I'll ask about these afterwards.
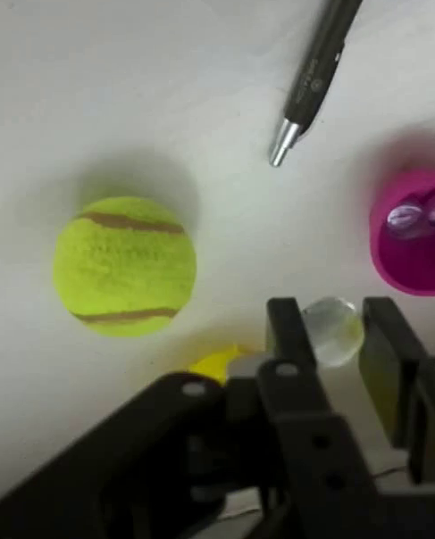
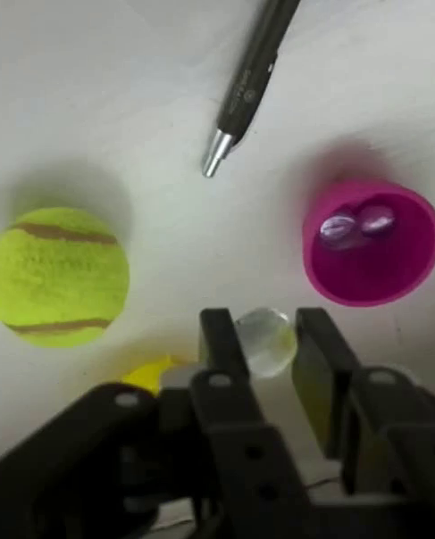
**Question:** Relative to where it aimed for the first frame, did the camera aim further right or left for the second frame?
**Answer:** Right.

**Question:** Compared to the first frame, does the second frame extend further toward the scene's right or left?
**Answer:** Right.

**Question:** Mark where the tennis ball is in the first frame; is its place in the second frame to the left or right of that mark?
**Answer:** Left.

